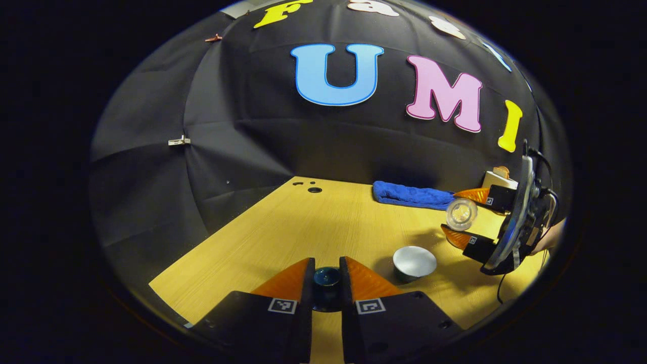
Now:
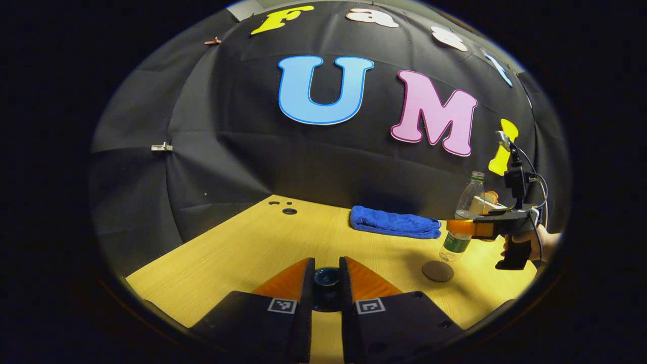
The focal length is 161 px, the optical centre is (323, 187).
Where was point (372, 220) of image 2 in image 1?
[395, 193]
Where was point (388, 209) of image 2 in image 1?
[408, 183]
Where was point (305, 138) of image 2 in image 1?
[325, 120]
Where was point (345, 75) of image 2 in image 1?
[358, 60]
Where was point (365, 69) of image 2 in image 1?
[376, 54]
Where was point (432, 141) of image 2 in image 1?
[445, 118]
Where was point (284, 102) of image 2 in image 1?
[302, 87]
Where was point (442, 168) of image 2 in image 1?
[455, 143]
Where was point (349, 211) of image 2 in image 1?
[371, 187]
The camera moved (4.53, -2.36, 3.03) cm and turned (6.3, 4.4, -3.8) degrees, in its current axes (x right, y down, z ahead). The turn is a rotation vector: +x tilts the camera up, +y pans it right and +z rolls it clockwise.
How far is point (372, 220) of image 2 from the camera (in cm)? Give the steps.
Same point in image 1: (395, 193)
Lens distortion: too large to triangulate
Estimated depth ≈ 51.1 cm
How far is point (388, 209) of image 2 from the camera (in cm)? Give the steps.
Same point in image 1: (408, 183)
Lens distortion: too large to triangulate
Estimated depth ≈ 61.0 cm
